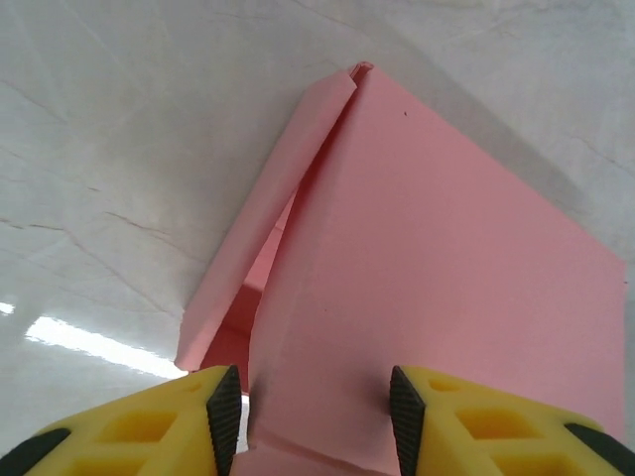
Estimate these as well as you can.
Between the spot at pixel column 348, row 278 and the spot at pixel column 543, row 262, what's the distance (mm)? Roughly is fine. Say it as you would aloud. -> Eighty-three millimetres
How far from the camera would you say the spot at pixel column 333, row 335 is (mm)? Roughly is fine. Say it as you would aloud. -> Ninety-four millimetres
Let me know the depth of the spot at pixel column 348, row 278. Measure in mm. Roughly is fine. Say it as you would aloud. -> Ninety-eight millimetres
